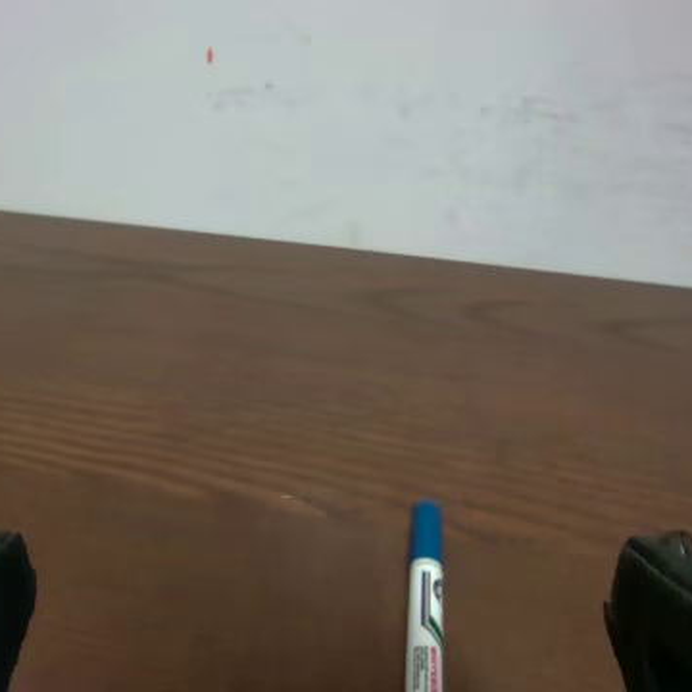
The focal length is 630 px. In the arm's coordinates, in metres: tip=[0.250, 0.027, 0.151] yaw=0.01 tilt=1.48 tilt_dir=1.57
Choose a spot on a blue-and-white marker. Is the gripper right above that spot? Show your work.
Blue-and-white marker: at (423, 635)
Going straight down, the gripper lands: below the picture
Error right in the picture ≈ 0.054 m
Error up in the picture ≈ 0.090 m
Picture right, in the arm's axes = (cos(yaw), sin(yaw)) = (cos(0.01), sin(0.01)) = (1.000, 0.010)
Picture up, in the arm's axes = (-sin(yaw), cos(yaw)) = (-0.010, 1.000)
Move = error right × picture right + error up × picture up = 0.054 × (1.000, 0.010) + 0.090 × (-0.010, 1.000) = (0.053, 0.091) m
Goal = tip + move = (0.250, 0.027) + (0.053, 0.091) = (0.303, 0.118) m
Length of the move = √(0.053² + 0.091²) = 0.105 m
Lined up (within 0.02 m)? 0.105 ≥ 0.02, so no
